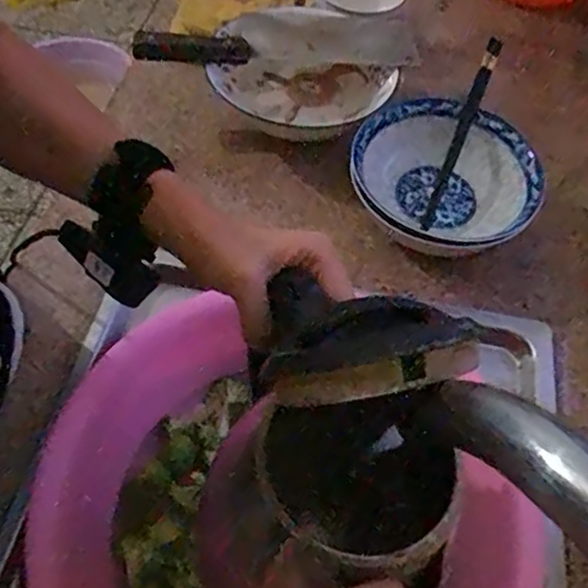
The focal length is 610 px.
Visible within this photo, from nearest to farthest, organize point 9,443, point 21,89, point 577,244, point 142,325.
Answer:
point 21,89, point 9,443, point 142,325, point 577,244

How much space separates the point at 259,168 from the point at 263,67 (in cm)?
11.9

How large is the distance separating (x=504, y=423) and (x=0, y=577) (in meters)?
0.386

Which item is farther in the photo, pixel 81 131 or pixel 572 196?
pixel 572 196

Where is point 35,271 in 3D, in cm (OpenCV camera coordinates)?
(-23.6, -2.0, 56.1)

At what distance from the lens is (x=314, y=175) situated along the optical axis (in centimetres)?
63.8

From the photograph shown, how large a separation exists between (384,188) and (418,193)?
35mm

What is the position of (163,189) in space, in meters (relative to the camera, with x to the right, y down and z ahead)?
(-0.078, -0.062, 0.367)

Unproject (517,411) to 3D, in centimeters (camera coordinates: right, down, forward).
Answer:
(6.5, 3.4, 18.0)

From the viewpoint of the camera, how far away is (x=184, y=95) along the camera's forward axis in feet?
2.360

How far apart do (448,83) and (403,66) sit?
0.352 feet

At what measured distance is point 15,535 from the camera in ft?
1.419

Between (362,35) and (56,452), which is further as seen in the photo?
(362,35)

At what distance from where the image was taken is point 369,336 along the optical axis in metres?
0.220

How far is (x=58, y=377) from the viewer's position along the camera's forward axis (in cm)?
50.5

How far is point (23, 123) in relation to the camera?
380mm

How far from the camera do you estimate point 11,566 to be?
1.385 ft

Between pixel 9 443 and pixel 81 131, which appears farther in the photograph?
pixel 9 443

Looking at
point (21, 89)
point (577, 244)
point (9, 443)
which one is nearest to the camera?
point (21, 89)

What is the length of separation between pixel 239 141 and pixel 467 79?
283 mm

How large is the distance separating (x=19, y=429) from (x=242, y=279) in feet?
0.820

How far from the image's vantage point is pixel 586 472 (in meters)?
0.158

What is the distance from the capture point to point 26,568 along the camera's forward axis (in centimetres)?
42.4
